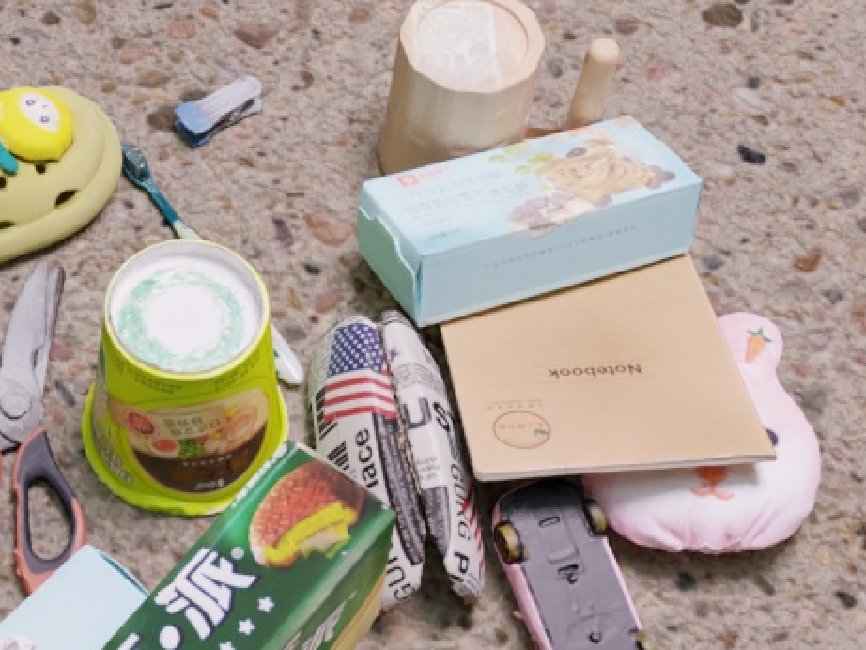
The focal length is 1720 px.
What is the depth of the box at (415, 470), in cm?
88.8
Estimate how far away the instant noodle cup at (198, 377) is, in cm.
87.5
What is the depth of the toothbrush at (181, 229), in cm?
97.4
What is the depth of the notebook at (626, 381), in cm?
91.1
